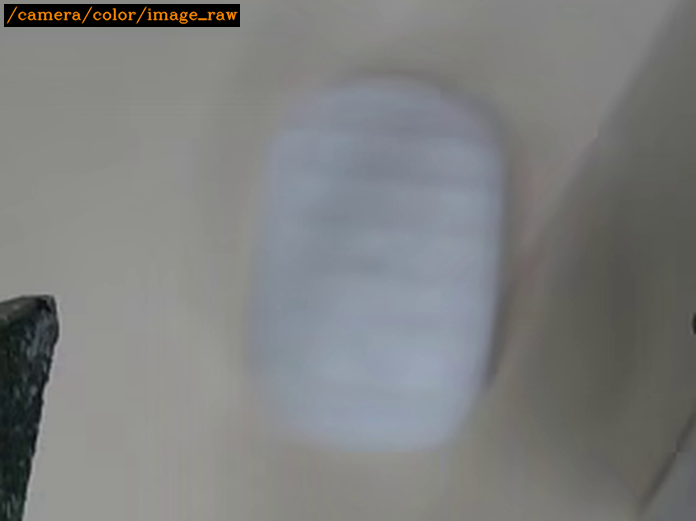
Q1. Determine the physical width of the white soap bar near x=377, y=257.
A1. About 0.040 meters.

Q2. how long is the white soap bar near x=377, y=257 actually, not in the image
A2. Around 0.061 meters long.

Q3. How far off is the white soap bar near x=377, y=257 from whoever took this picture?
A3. I'd say 0.153 meters.

